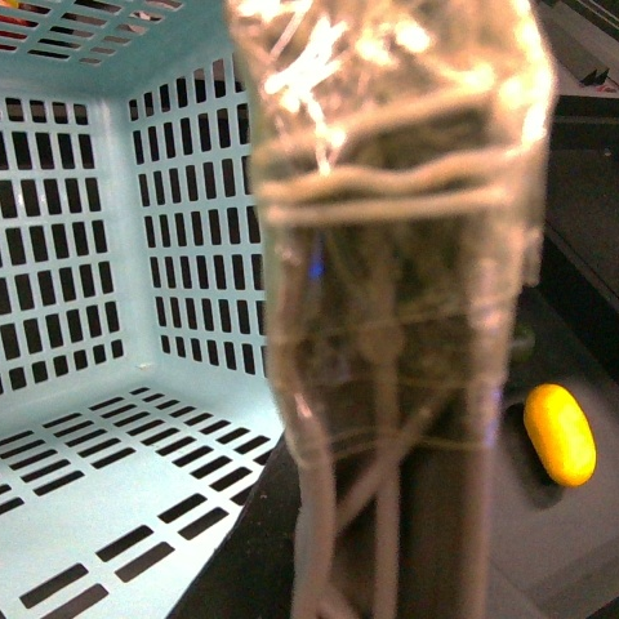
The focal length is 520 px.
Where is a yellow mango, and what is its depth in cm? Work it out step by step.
Pixel: (559, 435)
Endpoints: (537, 386), (585, 483)
Apparent size = √((585 − 537)² + (483 − 386)²) = 108 px
True size ≈ 12.8 cm
Distance = focal length × true size / apparent size = 520 × 12.8 / 108 = 61.6 cm
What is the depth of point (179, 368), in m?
0.36
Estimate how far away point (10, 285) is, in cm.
30.8
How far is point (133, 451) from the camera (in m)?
0.29
